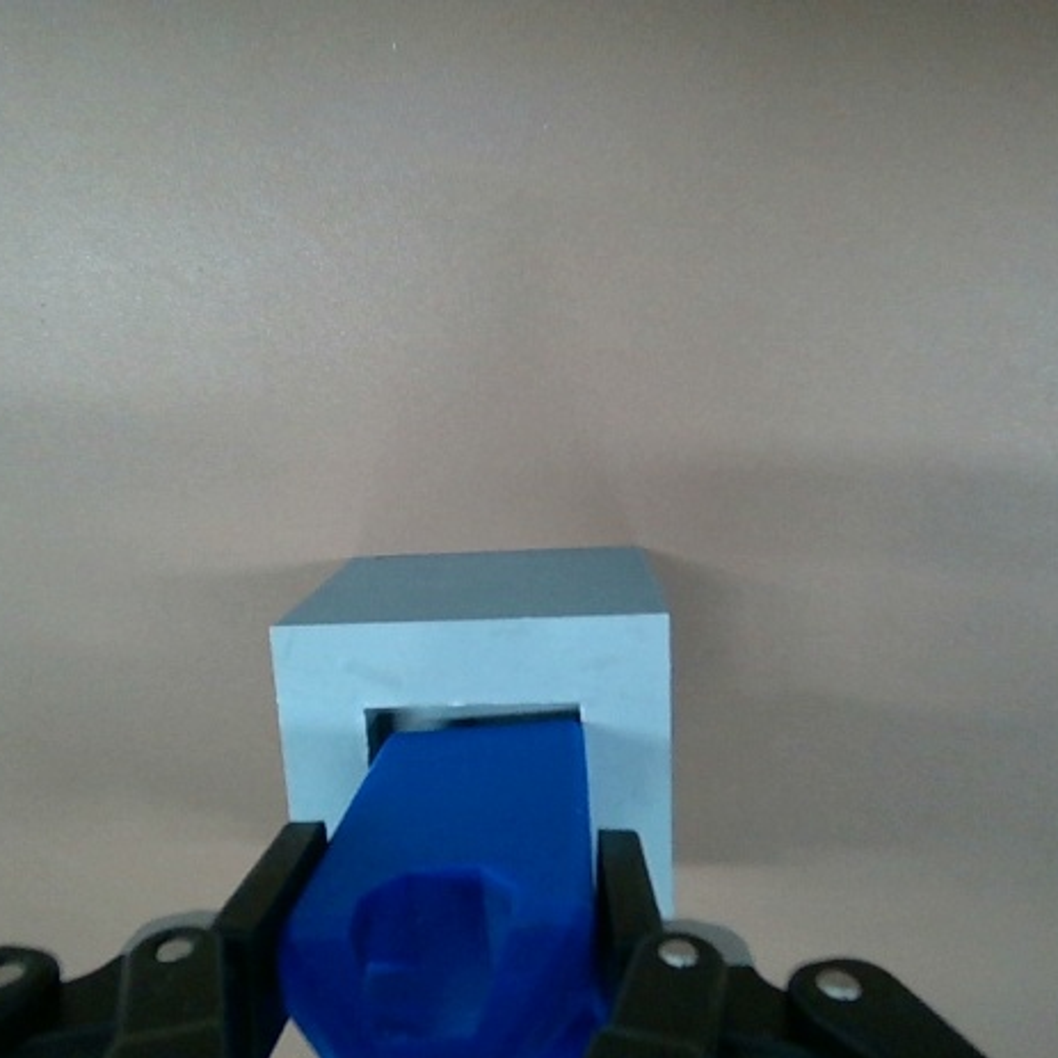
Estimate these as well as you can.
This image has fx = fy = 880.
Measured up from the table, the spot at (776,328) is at 0.0 centimeters.
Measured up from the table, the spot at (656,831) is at 7.9 centimeters.
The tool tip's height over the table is 12.8 centimeters.
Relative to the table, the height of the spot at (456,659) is 7.9 centimeters.
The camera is 27.0 centimeters above the table.
